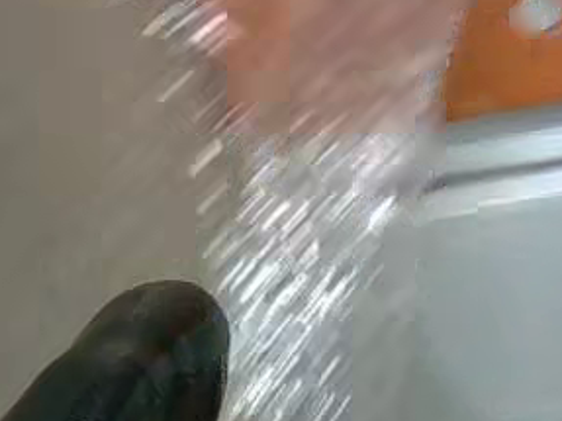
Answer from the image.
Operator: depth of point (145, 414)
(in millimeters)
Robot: 75 millimeters.
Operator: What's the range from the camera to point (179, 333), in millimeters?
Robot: 88 millimeters.
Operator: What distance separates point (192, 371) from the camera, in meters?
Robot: 0.09 meters.
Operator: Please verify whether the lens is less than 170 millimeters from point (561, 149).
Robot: No.
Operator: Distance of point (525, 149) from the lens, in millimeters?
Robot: 360 millimeters.
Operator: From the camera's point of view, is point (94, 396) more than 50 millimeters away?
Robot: Yes.
